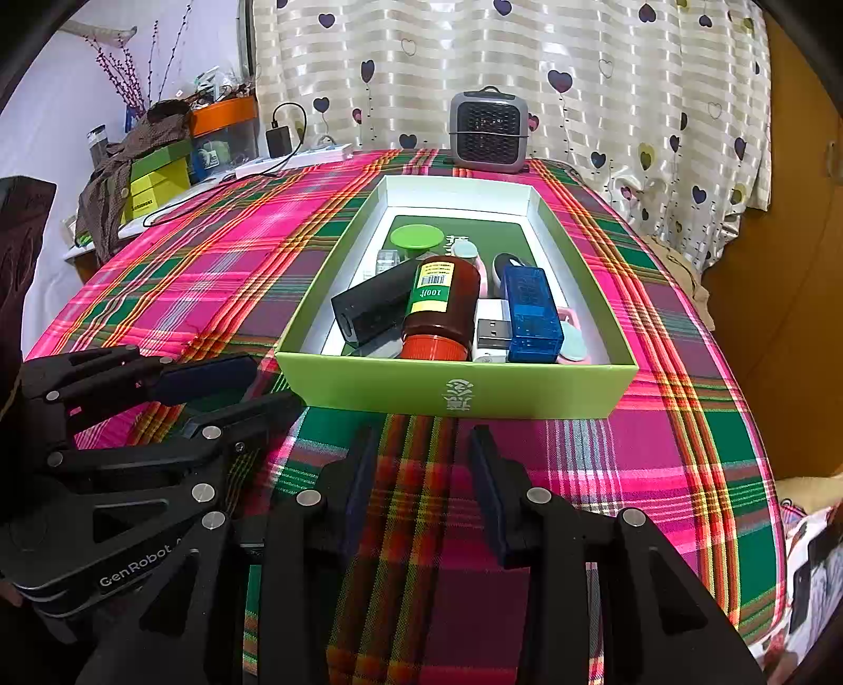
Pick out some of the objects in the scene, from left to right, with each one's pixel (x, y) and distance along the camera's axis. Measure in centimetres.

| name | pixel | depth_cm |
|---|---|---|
| clear plastic container | [225, 149] | 64.3 |
| black power adapter | [278, 139] | 51.2 |
| green cardboard box | [306, 354] | 11.9 |
| black cylindrical object | [364, 311] | 15.0 |
| green round lid | [422, 237] | 19.2 |
| brown medicine bottle | [438, 324] | 12.7 |
| gray portable heater | [488, 126] | 38.6 |
| blue plastic card reader | [537, 335] | 12.2 |

